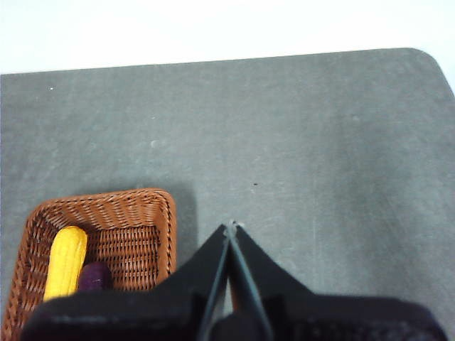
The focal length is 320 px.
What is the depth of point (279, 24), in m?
0.574
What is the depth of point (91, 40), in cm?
58.8
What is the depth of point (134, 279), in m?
0.432
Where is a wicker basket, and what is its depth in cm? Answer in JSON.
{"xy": [130, 225], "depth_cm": 46.8}
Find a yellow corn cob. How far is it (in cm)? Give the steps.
Location: (68, 248)
Opposite edges: (49, 262), (81, 266)
Size in pixels = √((81 − 49)² + (266 − 262)²) = 32 px
Real size ≈ 4.0 cm
Distance from the camera = focal length × real size ÷ size in pixels = 320 × 4.0 ÷ 32 = 40.0 cm
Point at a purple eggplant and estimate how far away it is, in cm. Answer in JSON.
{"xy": [95, 277], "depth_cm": 38.9}
